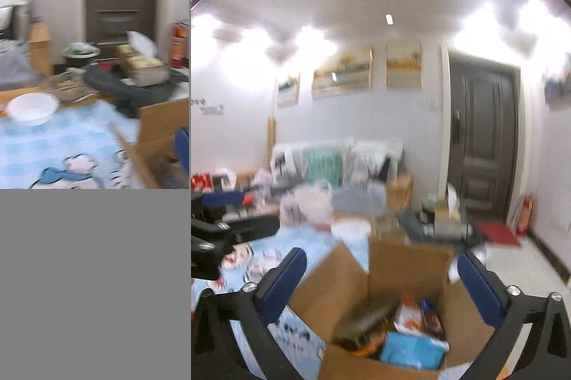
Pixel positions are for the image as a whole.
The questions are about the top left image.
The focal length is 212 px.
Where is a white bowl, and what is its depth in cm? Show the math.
Location: (33, 107)
Endpoints: (6, 114), (59, 104)
Apparent span = sqrt((59 - 6)**2 + (114 - 104)**2) = 54 px
Real span ~ 14.6 cm
Depth = focal length * real span / apparent span = 212 * 14.6 / 54 = 57.3 cm
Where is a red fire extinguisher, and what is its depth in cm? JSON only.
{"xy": [179, 47], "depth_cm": 202.7}
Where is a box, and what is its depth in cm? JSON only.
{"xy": [169, 133], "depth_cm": 30.9}
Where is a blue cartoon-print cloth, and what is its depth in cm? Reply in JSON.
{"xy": [32, 164], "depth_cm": 40.8}
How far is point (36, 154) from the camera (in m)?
0.437
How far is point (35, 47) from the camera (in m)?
1.149
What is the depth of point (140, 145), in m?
0.302
